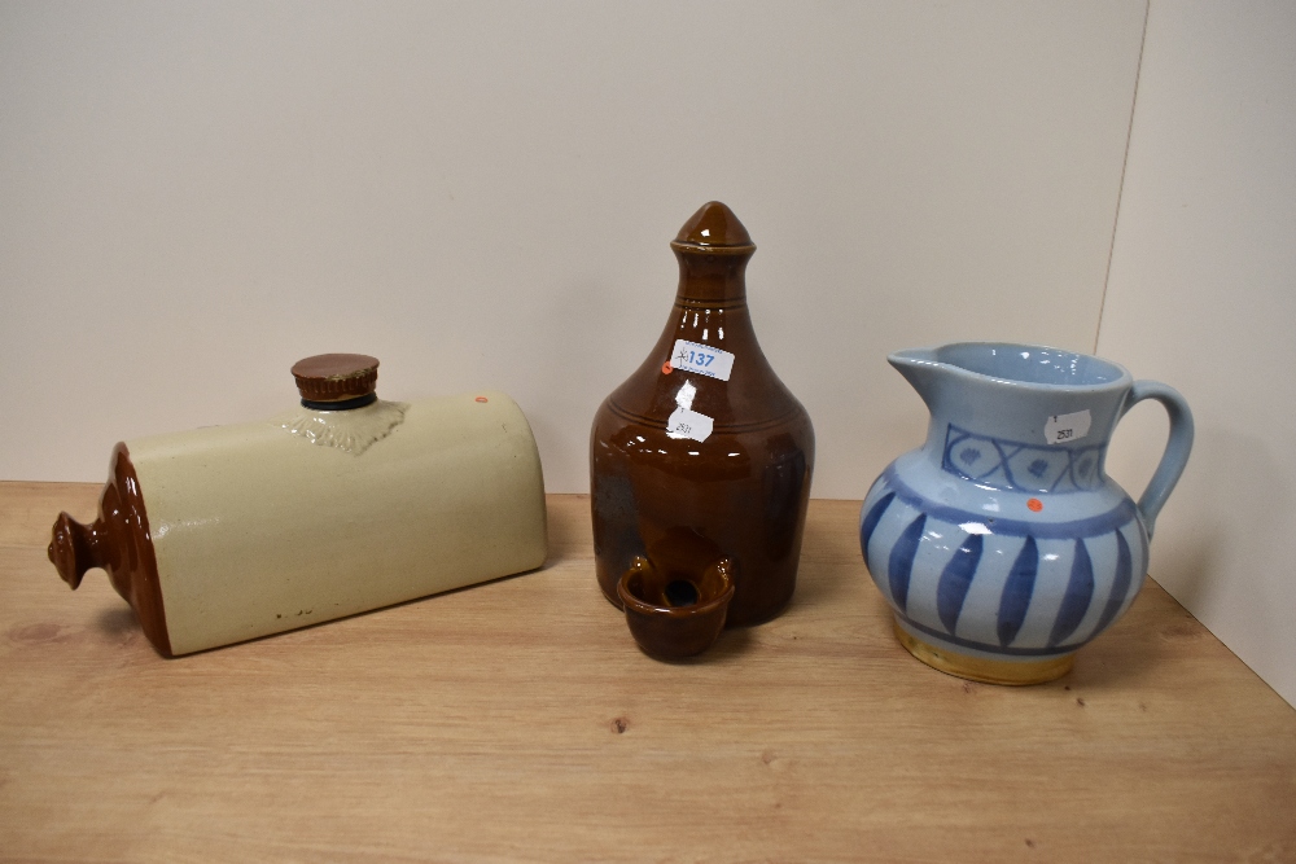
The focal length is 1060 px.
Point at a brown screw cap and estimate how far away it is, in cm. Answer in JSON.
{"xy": [336, 376], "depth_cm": 68.7}
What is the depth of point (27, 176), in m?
0.803
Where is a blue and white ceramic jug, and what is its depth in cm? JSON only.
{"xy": [1015, 508], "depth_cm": 60.1}
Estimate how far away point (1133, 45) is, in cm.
77.2
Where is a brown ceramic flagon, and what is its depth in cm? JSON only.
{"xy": [703, 443], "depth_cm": 64.8}
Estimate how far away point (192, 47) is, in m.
0.772
